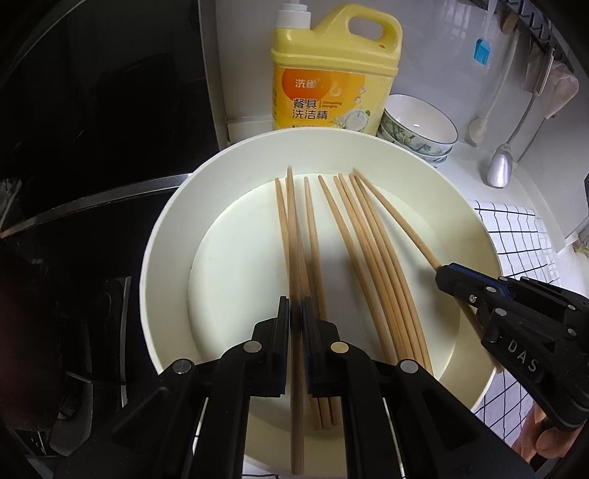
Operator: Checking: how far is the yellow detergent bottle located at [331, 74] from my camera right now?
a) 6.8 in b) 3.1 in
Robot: a)
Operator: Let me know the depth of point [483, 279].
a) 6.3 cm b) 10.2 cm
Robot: b)
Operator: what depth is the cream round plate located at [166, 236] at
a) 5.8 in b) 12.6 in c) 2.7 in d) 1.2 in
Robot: a)
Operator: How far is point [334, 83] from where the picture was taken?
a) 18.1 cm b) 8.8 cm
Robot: a)
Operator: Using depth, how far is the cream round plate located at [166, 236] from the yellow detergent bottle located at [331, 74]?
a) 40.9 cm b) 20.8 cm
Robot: b)
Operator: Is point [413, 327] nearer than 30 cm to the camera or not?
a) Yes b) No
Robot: a)
